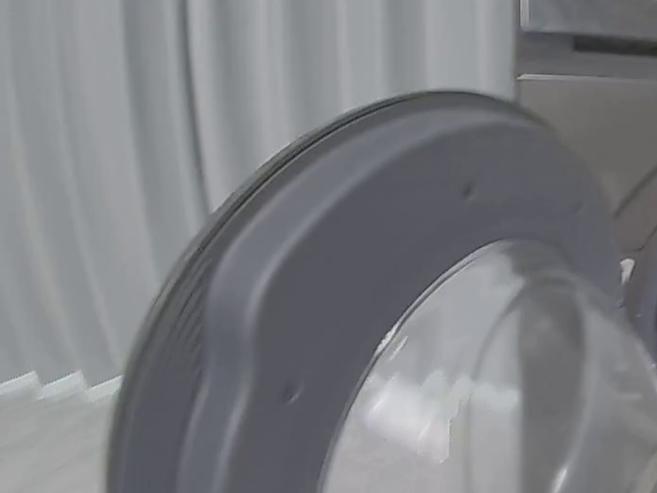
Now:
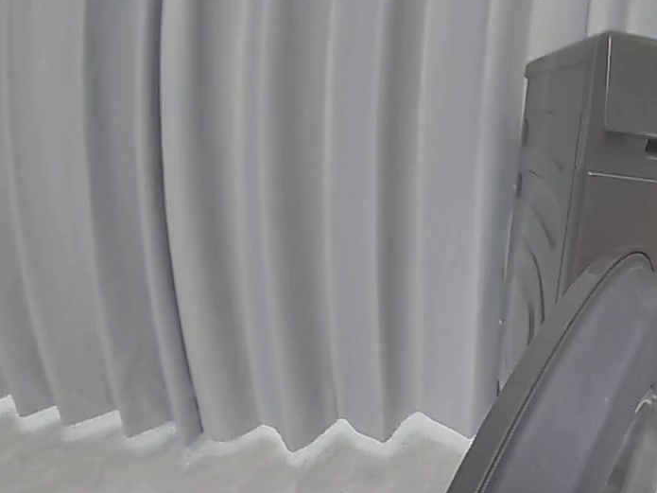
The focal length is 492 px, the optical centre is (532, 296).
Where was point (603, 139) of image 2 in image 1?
[526, 41]
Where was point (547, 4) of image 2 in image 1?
out of view
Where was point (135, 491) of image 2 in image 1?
hidden
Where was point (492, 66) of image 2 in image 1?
[486, 25]
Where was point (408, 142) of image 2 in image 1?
hidden
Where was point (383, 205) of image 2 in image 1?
hidden
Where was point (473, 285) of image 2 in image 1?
hidden
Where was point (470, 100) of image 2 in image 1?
[471, 61]
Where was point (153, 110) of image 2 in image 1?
[187, 97]
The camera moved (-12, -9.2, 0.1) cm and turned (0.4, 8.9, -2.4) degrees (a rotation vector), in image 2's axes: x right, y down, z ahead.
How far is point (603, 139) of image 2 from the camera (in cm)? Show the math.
In image 1: (526, 41)
Lens distortion: too large to triangulate
Depth ≈ 41.7 cm
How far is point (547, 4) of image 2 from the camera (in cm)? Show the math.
In image 1: out of view, so can't triangulate
Depth ≈ 81.1 cm
